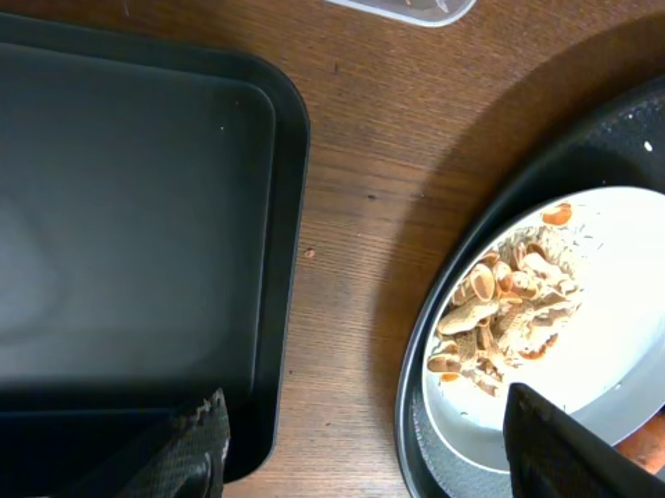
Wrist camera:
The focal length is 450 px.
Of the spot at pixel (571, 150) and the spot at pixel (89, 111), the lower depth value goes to the spot at pixel (89, 111).
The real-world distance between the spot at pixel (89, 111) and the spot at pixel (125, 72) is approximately 2.1 cm.
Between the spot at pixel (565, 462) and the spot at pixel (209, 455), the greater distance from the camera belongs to the spot at pixel (209, 455).
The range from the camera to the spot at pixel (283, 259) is 20.9 cm.
